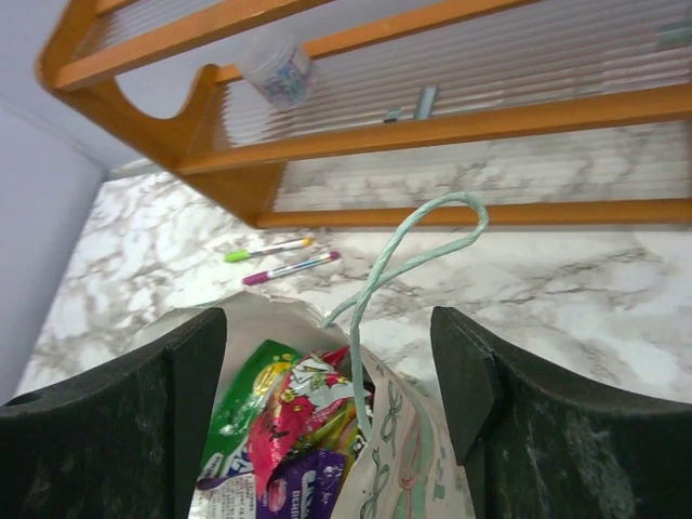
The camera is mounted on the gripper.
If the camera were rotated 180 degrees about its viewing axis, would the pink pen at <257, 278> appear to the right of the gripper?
yes

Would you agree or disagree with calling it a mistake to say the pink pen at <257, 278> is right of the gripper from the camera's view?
agree

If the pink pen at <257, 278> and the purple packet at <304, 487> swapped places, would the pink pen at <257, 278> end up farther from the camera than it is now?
no

